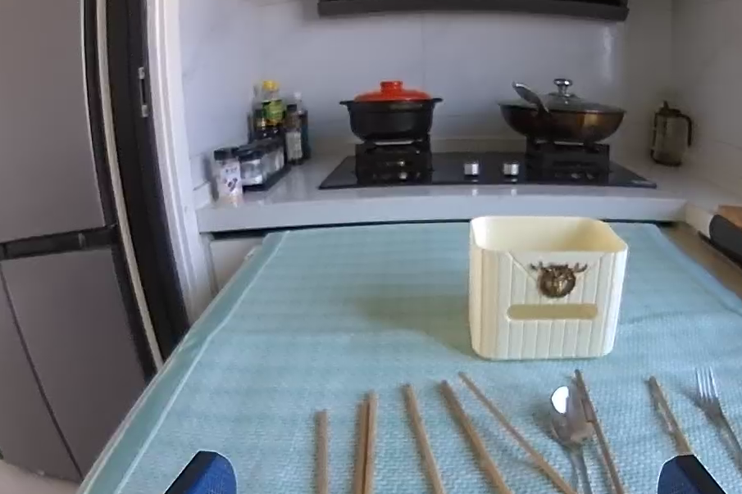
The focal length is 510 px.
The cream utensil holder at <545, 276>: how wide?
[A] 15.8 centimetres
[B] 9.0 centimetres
[A]
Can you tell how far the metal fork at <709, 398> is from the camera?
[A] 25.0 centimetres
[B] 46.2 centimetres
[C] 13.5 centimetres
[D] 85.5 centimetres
[B]
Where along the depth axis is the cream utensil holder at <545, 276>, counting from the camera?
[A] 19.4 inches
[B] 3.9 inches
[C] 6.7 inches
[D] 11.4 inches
[A]
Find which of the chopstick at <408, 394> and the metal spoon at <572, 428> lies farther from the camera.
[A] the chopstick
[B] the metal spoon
[A]
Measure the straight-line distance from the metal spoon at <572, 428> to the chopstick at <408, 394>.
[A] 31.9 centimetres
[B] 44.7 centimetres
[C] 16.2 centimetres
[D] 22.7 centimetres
[C]
